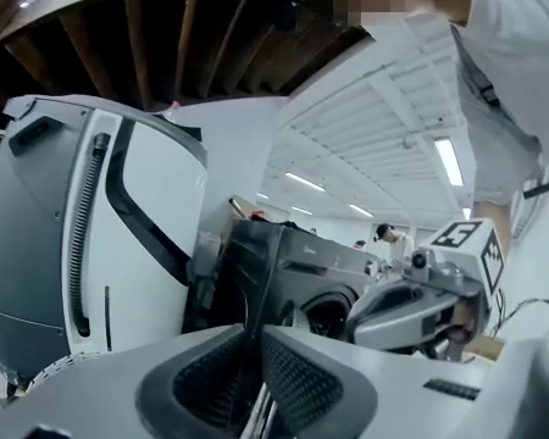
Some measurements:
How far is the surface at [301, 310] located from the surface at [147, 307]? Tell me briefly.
Approximately 48.5 cm.
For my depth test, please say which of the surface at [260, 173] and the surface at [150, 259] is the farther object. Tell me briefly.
It's the surface at [260, 173].
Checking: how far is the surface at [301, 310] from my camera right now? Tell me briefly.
That's 58.4 cm.
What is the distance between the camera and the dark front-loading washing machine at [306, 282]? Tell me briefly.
Maybe 57.8 cm.
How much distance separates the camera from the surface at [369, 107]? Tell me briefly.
It's 204.1 cm away.
